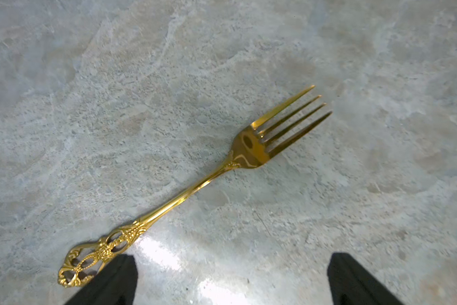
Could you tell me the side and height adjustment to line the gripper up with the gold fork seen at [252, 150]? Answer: Right 0.5 in and up 0.3 in.
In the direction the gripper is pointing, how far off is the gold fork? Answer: Approximately 2.8 in.
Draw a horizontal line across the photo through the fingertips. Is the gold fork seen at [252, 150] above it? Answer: Yes.
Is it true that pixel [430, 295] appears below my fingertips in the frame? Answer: Yes.
